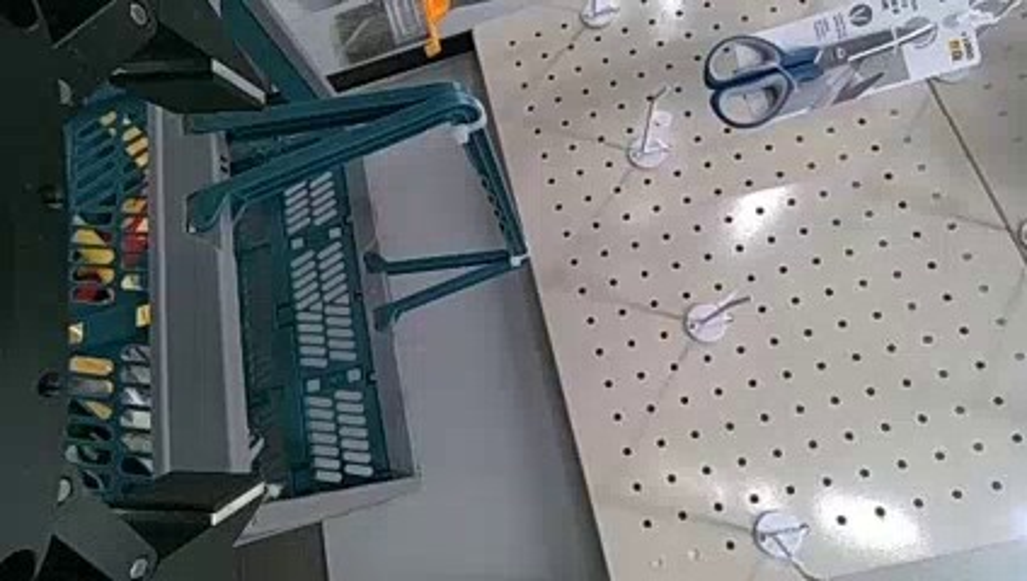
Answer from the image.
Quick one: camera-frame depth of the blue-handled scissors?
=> About 40.5 centimetres.
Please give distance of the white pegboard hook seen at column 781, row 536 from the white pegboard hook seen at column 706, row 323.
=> About 17.6 centimetres.
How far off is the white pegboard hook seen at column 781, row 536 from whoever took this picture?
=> About 40.4 centimetres.
